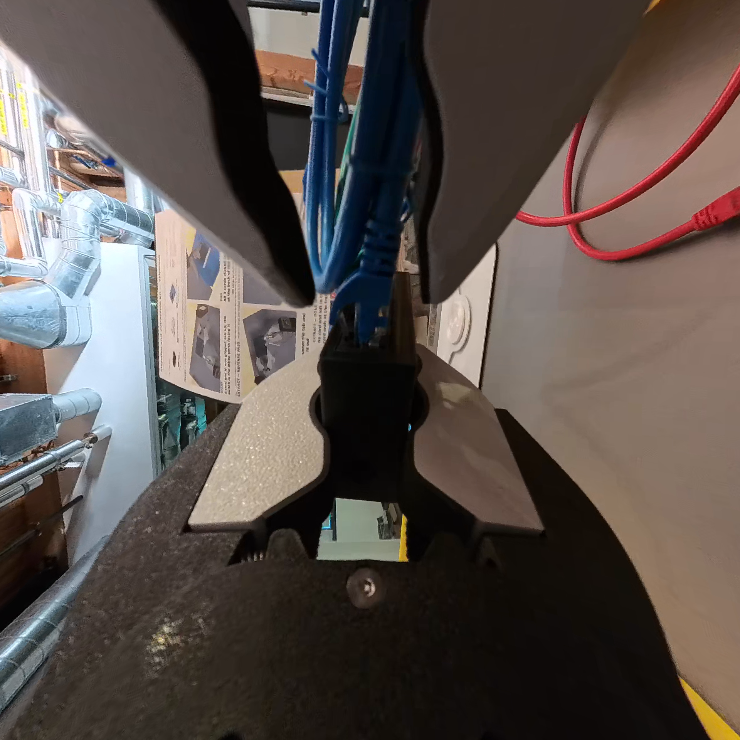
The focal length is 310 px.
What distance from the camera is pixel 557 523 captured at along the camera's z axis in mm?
64

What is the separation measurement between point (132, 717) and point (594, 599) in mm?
68

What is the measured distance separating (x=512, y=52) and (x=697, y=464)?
229 mm

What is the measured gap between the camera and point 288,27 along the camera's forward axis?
3.871m

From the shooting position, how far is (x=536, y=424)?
0.987 ft

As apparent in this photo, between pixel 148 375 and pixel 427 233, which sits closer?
pixel 427 233

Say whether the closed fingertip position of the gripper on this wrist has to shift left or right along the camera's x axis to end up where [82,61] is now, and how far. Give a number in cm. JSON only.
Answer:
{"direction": "left", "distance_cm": 3.3}

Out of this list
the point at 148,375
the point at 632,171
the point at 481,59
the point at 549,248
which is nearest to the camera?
the point at 481,59

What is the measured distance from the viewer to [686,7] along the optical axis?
0.186 meters

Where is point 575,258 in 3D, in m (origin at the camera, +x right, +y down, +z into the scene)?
(0.173, -0.094, 0.262)

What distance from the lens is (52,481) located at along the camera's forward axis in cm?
263.5

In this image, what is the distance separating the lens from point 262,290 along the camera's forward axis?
414 millimetres

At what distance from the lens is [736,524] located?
153 mm

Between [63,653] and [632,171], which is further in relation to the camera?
[632,171]

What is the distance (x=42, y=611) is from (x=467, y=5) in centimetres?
343.0

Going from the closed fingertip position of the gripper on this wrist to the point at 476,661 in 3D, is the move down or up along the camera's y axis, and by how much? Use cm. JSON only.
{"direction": "down", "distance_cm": 4.8}

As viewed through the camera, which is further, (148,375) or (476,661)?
(148,375)

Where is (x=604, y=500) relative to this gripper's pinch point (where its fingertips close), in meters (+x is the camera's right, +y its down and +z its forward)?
(0.171, 0.103, 0.080)

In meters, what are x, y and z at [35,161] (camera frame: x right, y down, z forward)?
(-2.203, -1.374, 2.043)

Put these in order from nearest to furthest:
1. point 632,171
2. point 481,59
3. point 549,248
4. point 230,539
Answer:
point 481,59, point 230,539, point 632,171, point 549,248

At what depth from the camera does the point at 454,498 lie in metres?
0.067

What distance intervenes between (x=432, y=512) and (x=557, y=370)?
25.9 cm

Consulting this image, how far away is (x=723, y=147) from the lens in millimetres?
165

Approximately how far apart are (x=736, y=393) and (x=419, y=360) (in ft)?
0.561

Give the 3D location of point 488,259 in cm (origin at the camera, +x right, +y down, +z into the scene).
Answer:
(15.2, -14.1, 39.9)

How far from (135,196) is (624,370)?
3830 millimetres

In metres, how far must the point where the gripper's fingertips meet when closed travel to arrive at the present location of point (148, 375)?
3.081
